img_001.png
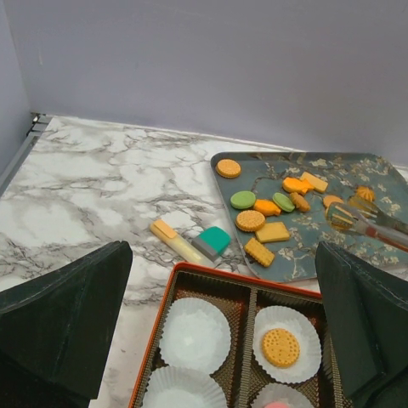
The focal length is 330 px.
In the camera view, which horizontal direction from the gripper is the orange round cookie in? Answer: right
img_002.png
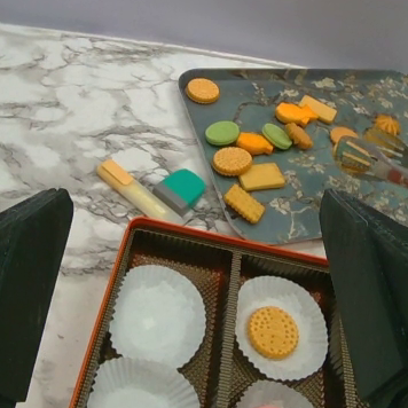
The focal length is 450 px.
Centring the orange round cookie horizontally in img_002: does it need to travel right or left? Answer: left
